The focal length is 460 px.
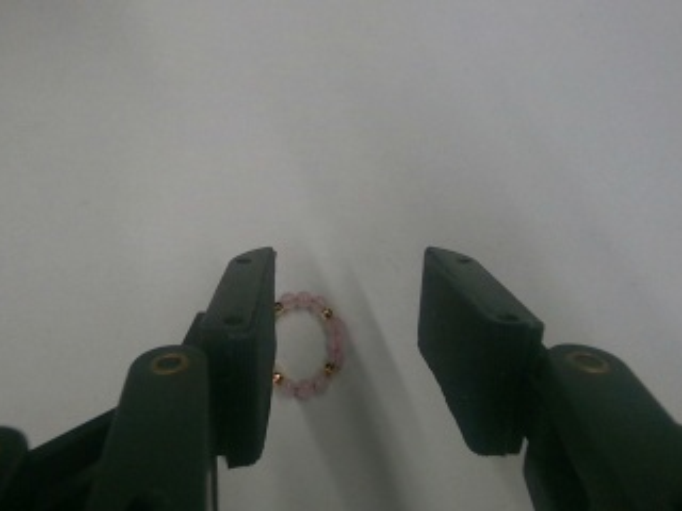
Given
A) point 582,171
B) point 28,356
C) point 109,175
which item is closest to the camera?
point 28,356

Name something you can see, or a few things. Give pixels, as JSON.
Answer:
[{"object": "pink bead ring", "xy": [310, 348]}]

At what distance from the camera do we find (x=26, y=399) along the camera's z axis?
97mm

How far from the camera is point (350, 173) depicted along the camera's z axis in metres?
0.142

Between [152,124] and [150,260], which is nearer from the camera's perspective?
[150,260]

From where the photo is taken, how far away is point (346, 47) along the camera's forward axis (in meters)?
0.158

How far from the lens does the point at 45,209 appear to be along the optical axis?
0.395 feet

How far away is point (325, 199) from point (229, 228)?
3.2 cm

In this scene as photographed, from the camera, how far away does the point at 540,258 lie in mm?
139

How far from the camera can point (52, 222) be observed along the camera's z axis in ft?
0.389

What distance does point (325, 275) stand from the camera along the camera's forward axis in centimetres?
13.2

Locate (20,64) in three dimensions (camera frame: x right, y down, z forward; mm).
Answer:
(-109, -65, 147)

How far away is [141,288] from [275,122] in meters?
0.067

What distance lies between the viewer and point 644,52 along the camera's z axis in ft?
0.545

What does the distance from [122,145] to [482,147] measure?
11.3 centimetres

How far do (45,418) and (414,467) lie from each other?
88 millimetres

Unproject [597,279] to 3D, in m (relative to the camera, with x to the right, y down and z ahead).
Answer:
(0.073, 0.007, 0.139)

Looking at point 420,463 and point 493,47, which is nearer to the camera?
point 420,463
